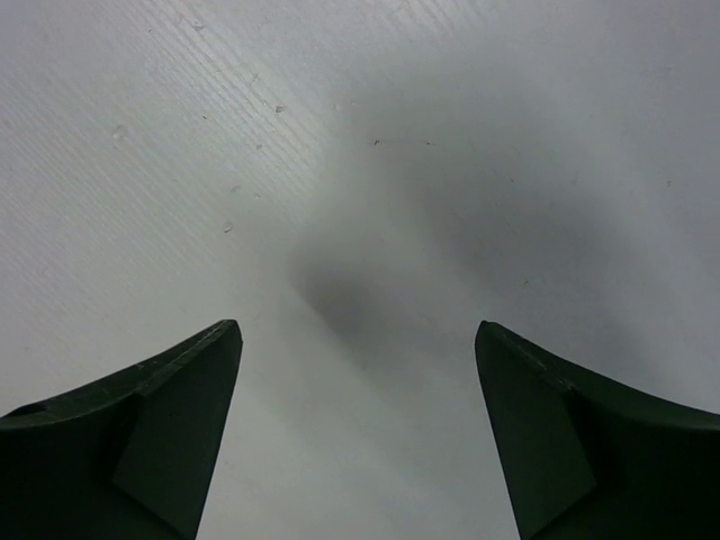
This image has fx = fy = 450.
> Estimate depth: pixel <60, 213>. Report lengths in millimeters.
183
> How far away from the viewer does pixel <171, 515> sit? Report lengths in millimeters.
96
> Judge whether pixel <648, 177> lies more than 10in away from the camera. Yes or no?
No.
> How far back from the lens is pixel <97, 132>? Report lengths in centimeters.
16.6
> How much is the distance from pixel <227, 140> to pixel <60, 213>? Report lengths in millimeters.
83
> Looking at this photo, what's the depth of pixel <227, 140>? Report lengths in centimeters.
16.0
